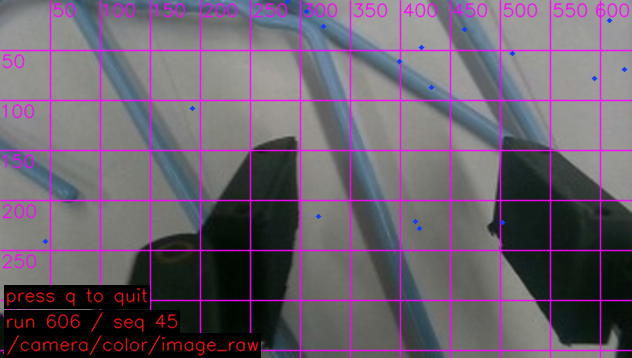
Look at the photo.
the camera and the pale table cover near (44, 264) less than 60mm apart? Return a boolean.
false
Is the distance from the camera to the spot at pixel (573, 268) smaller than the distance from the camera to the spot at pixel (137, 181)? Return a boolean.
true
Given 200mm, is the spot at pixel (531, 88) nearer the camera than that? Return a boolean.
true
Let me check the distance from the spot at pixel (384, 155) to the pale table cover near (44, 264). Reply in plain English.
They're about 95mm apart.
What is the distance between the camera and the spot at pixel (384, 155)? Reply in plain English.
It's 123mm away.
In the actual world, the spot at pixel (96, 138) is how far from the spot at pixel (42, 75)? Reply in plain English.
Close to 24mm.
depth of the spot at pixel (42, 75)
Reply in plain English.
About 131mm.
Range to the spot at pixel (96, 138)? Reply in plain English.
Estimated at 129mm.
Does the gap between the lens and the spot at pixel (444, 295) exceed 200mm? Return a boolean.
false
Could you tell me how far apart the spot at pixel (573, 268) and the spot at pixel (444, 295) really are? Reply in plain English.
Looks like 55mm.
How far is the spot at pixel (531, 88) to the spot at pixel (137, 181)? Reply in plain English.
It's about 112mm.
